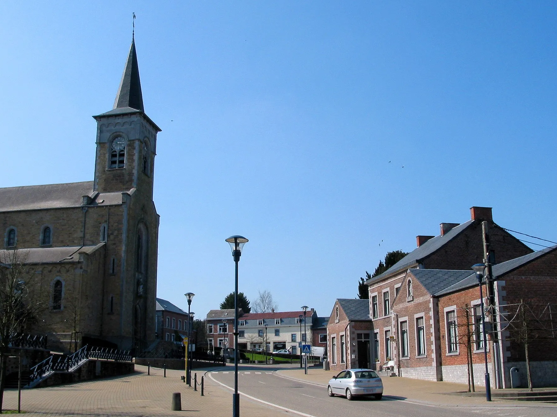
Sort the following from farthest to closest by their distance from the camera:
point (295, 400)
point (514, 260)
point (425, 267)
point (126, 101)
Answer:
point (126, 101), point (425, 267), point (514, 260), point (295, 400)

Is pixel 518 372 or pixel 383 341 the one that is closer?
pixel 518 372

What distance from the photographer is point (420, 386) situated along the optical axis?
27.2 meters

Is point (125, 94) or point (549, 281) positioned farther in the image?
point (125, 94)

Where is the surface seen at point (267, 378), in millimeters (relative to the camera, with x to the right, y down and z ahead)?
(-760, 11786, 39140)

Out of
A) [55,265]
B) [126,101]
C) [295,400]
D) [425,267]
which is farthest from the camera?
[126,101]

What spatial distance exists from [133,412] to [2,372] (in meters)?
3.75

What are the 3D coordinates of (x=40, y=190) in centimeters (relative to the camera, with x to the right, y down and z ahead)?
(-2373, -177, 5679)

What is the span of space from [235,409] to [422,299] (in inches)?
811

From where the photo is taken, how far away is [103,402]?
19.7m

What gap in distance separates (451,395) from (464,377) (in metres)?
4.99

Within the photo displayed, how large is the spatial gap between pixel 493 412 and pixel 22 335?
82.8 ft

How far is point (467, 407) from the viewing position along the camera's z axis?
18.5m

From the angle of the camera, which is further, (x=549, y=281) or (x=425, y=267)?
(x=425, y=267)

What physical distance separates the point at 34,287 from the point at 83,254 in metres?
4.42

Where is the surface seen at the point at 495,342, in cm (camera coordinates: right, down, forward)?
(918, 566, 2379)

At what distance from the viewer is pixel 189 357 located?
48.7 meters

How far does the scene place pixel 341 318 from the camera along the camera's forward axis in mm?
46273

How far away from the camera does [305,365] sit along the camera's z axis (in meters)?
43.9

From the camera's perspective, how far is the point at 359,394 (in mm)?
21898

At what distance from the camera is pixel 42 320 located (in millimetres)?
44703

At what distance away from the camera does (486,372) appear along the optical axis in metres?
20.6

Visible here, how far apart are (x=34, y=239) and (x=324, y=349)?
1296 inches
